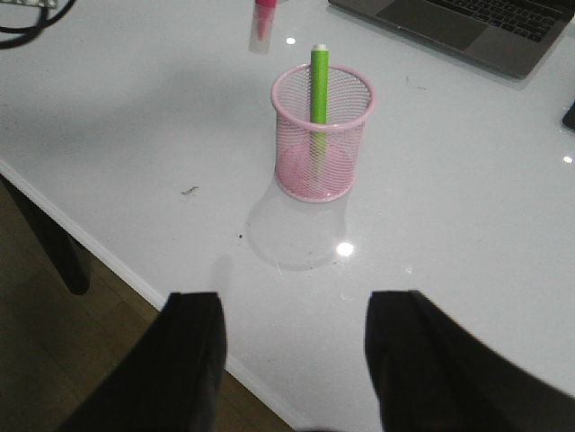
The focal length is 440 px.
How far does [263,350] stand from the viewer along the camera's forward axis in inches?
13.39

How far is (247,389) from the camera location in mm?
326

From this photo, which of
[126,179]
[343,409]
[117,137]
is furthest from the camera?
[117,137]

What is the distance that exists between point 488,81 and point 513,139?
105mm

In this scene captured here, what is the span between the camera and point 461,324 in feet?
1.170

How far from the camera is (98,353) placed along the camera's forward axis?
113.7cm

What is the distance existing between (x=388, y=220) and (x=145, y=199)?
0.234 meters

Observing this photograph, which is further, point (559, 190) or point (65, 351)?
point (65, 351)

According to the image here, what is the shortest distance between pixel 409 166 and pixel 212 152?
20.8cm

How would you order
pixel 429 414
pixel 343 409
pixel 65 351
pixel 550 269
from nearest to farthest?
pixel 429 414 < pixel 343 409 < pixel 550 269 < pixel 65 351

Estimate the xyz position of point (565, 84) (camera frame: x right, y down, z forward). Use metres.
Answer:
(0.350, -0.151, 0.557)

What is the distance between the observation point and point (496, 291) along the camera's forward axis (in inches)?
14.78

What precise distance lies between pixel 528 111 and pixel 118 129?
1.543ft

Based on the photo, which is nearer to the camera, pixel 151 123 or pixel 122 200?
pixel 122 200

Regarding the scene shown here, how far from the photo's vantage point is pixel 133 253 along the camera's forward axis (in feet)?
1.285

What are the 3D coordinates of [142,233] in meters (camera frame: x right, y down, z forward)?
(-0.130, 0.026, 0.405)

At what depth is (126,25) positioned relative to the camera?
24.45 inches

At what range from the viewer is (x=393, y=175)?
454mm

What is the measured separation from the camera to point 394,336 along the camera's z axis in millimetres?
92

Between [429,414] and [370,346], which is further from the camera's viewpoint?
[370,346]

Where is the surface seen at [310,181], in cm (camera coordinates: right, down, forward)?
(2.4, -2.2, 40.8)

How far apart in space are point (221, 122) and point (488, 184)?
0.954ft

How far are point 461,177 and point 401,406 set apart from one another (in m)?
0.410
